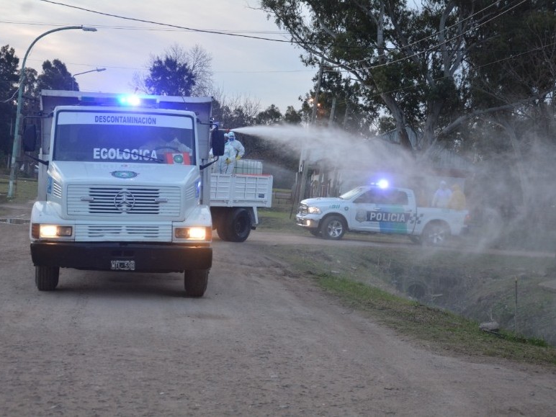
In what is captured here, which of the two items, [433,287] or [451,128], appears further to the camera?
[451,128]

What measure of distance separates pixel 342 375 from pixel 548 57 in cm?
2627

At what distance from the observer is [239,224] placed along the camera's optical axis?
19.5 m

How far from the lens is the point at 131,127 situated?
10761 mm

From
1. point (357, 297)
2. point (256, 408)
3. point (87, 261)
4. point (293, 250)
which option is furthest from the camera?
point (293, 250)

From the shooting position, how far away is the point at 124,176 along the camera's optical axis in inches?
390

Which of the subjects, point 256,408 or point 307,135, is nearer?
point 256,408

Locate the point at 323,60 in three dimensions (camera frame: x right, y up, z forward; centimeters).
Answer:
(220, 722, 3555)

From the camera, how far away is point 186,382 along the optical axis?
20.2 feet

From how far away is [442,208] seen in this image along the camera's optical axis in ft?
82.3

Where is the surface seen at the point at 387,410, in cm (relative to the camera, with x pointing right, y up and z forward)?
(87, -159, 575)

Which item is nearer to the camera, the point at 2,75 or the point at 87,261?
the point at 87,261

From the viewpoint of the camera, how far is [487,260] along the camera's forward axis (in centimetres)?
2276

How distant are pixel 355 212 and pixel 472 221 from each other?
758 cm

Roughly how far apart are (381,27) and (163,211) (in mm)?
26234

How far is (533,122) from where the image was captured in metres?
32.4

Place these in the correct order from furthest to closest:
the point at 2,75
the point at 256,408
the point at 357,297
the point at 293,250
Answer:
the point at 2,75, the point at 293,250, the point at 357,297, the point at 256,408

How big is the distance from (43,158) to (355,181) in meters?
32.8

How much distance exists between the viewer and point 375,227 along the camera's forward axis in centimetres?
2458

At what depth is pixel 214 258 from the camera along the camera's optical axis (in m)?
15.1

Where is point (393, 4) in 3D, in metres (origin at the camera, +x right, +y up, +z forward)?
(5.38, 9.48, 33.82)

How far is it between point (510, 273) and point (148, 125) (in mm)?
12890

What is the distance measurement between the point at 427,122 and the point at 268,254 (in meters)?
19.0
